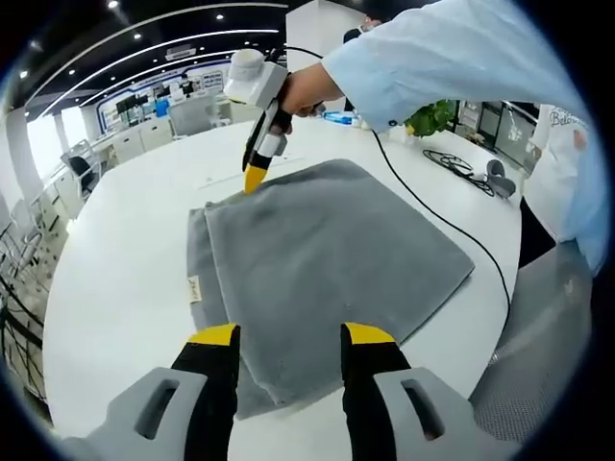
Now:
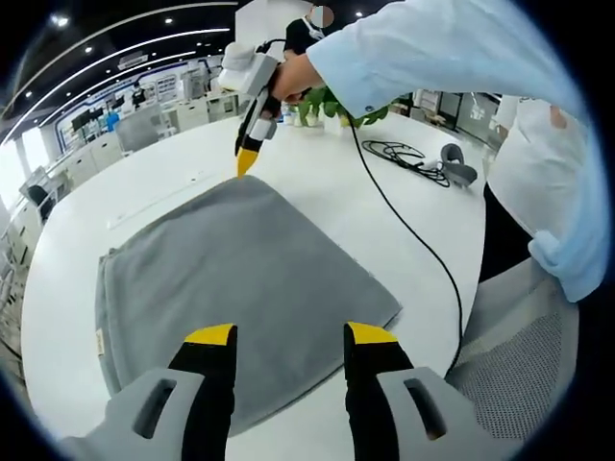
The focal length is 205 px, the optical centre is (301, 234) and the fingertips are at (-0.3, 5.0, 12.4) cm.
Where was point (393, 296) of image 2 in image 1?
[468, 258]
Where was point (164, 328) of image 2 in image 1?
[284, 278]
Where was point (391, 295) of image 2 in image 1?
[468, 258]
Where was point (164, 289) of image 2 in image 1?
[285, 240]
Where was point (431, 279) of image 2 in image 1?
[485, 260]
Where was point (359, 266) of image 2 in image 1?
[444, 237]
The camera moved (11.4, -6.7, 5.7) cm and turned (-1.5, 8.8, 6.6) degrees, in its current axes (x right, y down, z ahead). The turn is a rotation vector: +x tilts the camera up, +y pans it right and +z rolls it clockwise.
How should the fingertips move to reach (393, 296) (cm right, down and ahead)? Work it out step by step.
Match in image 1: (468, 258)
Lens distortion: too large to triangulate
Depth ≈ 21.7 cm
Right of the camera ≈ 10.8 cm
Down from the camera ≈ 7.3 cm
From the fingertips = (right, down, depth) - fingertips = (10.8, 7.3, 21.7) - (-0.3, 5.0, 12.4) = (11.1, 2.3, 9.3) cm
Is that point where the fingertips would close? no
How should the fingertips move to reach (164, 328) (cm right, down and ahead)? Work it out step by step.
Match in image 1: (284, 278)
Lens distortion: too large to triangulate
Depth ≈ 18.3 cm
Right of the camera ≈ -16.2 cm
Down from the camera ≈ 11.2 cm
From the fingertips = (right, down, depth) - fingertips = (-16.2, 11.2, 18.3) - (-0.3, 5.0, 12.4) = (-15.9, 6.2, 5.9) cm
Is that point where the fingertips would close? no
